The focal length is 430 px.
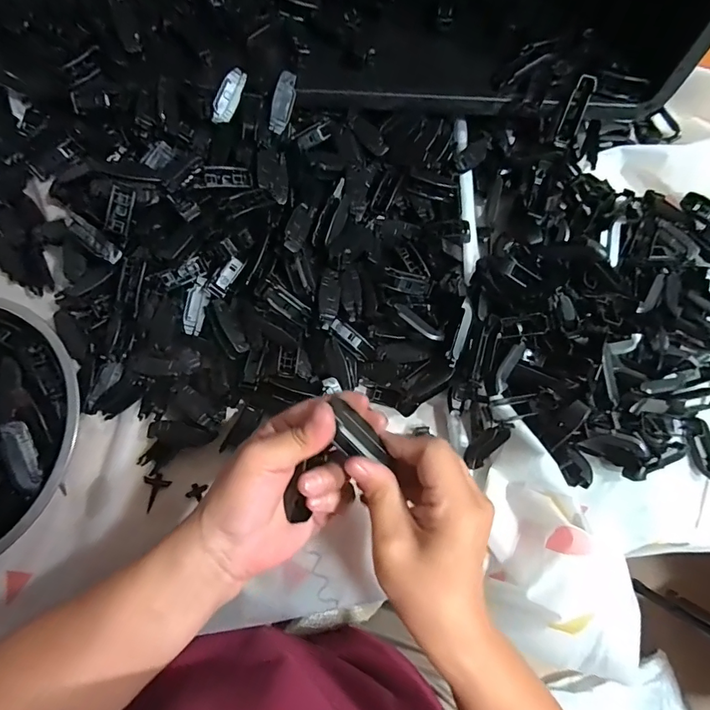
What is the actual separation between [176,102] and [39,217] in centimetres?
17.0

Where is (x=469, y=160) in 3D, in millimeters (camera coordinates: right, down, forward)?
(108, -183, 408)

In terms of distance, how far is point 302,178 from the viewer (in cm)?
37.7

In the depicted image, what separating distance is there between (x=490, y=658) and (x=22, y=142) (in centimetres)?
56.3

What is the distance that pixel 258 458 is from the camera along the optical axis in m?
0.24

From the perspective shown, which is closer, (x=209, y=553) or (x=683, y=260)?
(x=209, y=553)

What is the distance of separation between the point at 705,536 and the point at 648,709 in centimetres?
70.9

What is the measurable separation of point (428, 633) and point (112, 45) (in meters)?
0.51

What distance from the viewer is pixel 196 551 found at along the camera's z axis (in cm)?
24.1

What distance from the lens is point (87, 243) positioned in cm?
36.0

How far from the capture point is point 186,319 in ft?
1.18

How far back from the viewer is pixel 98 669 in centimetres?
23.4

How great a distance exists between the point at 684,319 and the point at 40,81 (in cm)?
60.2

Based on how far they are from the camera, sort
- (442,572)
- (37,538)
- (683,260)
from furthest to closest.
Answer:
(683,260) > (37,538) > (442,572)

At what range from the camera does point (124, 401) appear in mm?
366

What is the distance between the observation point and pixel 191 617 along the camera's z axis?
24.7 centimetres

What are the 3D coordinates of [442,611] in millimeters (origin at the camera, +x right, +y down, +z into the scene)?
(45, 132, 222)

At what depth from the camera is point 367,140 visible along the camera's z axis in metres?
0.40

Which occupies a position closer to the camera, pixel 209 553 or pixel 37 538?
pixel 209 553

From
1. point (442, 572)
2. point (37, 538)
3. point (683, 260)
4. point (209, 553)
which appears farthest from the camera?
point (683, 260)

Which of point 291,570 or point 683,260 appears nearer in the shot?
point 291,570

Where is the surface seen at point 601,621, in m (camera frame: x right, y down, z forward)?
(0.188, 0.204, 0.330)
